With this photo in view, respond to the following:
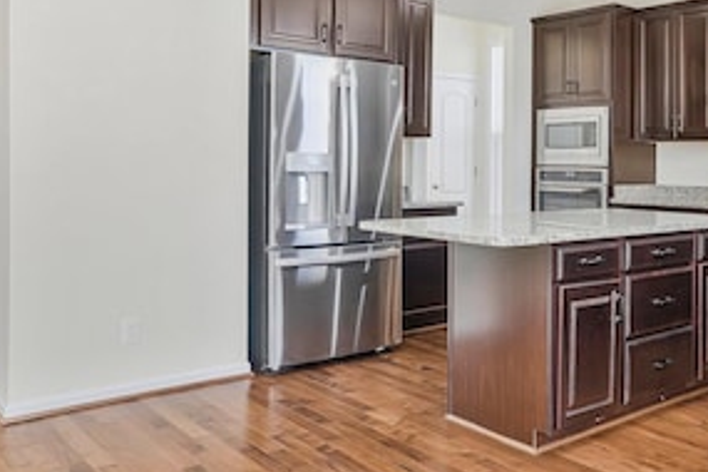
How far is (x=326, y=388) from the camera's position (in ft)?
13.8

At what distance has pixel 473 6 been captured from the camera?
6.45 meters

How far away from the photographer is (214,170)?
4.26m

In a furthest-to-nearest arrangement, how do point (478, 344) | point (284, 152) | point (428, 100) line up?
point (428, 100) > point (284, 152) > point (478, 344)

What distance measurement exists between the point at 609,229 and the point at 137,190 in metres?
2.31

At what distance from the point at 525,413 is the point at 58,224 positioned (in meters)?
2.32

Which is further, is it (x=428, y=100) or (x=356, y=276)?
(x=428, y=100)

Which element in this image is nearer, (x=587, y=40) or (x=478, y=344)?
(x=478, y=344)

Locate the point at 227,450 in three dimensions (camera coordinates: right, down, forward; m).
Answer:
(-0.50, 0.87, 3.34)

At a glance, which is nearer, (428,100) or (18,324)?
(18,324)

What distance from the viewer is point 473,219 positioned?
12.0 feet

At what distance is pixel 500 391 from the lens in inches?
132

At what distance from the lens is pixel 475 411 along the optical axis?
3497 mm

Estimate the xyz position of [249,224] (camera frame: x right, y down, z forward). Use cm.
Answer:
(-57, -7, 453)

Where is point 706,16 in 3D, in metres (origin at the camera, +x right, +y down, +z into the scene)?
(2.72, -1.69, 5.59)

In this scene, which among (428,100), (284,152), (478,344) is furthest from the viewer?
(428,100)

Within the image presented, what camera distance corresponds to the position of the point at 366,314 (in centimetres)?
482

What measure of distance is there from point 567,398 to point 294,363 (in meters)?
1.83

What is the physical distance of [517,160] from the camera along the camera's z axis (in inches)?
271

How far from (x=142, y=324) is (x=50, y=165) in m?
0.90

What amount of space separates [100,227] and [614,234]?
2.44 meters

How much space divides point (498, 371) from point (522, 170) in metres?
3.82

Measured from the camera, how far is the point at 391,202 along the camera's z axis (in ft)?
16.1
